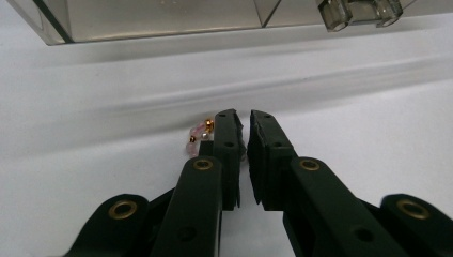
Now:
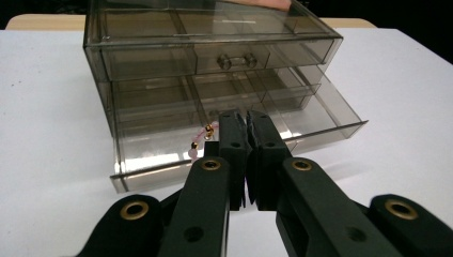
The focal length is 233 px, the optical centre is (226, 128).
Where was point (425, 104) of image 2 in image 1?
out of view
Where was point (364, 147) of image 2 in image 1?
out of view
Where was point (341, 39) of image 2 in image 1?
out of view
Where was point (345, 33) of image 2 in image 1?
out of view
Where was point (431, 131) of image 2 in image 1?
out of view
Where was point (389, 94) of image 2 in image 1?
out of view
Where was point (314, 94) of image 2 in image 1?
out of view
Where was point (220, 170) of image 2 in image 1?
on the gripper
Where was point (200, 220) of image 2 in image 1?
on the gripper
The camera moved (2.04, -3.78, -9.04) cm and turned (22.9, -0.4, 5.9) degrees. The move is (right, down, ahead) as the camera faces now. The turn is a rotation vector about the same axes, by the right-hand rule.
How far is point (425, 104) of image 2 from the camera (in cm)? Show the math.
Same point in image 1: out of view, so can't triangulate
Depth by eye ≈ 36.0 cm
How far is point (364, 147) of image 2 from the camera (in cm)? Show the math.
Same point in image 1: out of view, so can't triangulate
Depth by eye ≈ 28.4 cm
